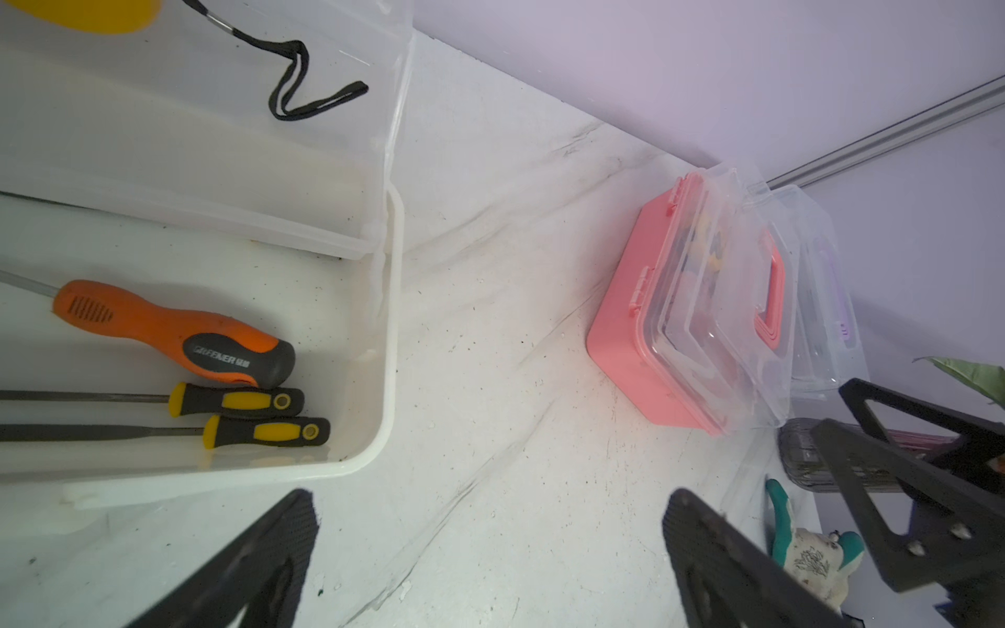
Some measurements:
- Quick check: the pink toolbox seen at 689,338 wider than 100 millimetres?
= Yep.
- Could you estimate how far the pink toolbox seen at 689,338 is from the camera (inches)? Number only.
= 11.9
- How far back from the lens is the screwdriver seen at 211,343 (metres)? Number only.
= 0.179
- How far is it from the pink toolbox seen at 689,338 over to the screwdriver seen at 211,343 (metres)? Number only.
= 0.335
